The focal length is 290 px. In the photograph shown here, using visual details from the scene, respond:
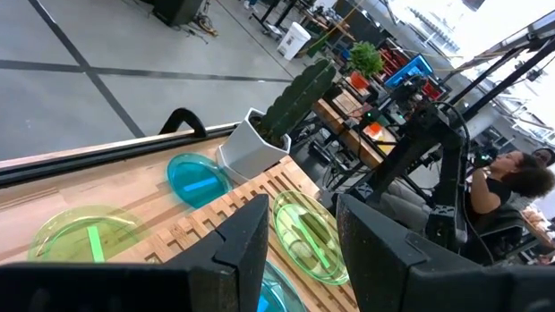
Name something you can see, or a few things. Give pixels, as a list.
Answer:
- person (521,187)

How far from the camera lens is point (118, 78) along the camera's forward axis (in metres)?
2.197

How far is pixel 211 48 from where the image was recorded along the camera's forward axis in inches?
148.12

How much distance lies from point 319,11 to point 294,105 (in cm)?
533.6

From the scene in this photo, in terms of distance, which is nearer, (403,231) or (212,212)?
(403,231)

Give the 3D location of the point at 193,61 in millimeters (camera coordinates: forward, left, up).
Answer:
(3211, 926, 1050)

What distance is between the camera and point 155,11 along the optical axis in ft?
11.255

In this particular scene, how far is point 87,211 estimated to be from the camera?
432mm

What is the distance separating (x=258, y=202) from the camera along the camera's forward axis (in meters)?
0.094

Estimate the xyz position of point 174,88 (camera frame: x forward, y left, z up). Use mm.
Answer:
(2574, 916, 595)

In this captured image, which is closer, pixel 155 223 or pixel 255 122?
pixel 155 223

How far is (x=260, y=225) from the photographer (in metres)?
0.080

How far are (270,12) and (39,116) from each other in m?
5.035

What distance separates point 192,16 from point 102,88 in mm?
2271

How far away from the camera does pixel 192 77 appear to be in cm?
293.4

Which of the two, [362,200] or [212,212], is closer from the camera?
[212,212]

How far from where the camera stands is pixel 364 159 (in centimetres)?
172.7

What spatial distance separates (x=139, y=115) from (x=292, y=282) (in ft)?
6.580
